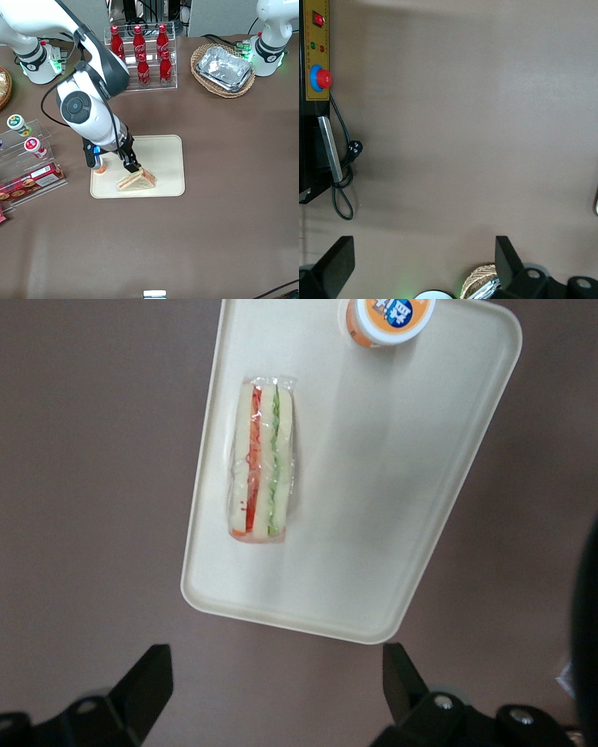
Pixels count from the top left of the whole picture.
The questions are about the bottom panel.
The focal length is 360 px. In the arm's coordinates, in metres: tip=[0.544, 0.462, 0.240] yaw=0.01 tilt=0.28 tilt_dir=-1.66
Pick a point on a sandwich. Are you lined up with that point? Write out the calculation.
Sandwich: at (263, 458)
Where the gripper would land: (300, 484)
Offset right in the picture ≈ -0.028 m
Offset up in the picture ≈ 0.041 m
Picture right, in the arm's axes = (cos(yaw), sin(yaw)) = (cos(0.01), sin(0.01)) = (1.000, 0.010)
Picture up, in the arm's axes = (-sin(yaw), cos(yaw)) = (-0.010, 1.000)
Move = offset right * picture right + offset up * picture up = -0.028 * (1.000, 0.010) + 0.041 * (-0.010, 1.000) = (-0.028, 0.041) m
Target = tip + move = (0.544, 0.462) + (-0.028, 0.041) = (0.516, 0.503) m
Distance to move = sqrt((-0.028)^2 + 0.041^2) = 0.050 m
Lined up (within 0.02 m)? 0.050 >= 0.02, so no
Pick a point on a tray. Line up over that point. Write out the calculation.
Tray: at (373, 503)
Where the gripper would land: (300, 484)
Offset right in the picture ≈ 0.078 m
Offset up in the picture ≈ -0.025 m
Picture right, in the arm's axes = (cos(yaw), sin(yaw)) = (cos(0.01), sin(0.01)) = (1.000, 0.010)
Picture up, in the arm's axes = (-sin(yaw), cos(yaw)) = (-0.010, 1.000)
Move = offset right * picture right + offset up * picture up = 0.078 * (1.000, 0.010) + (-0.025) * (-0.010, 1.000) = (0.078, -0.024) m
Target = tip + move = (0.544, 0.462) + (0.078, -0.024) = (0.622, 0.438) m
Distance to move = sqrt(0.078^2 + (-0.024)^2) = 0.082 m
Already lined up (within 0.02 m)? 0.082 >= 0.02, so no
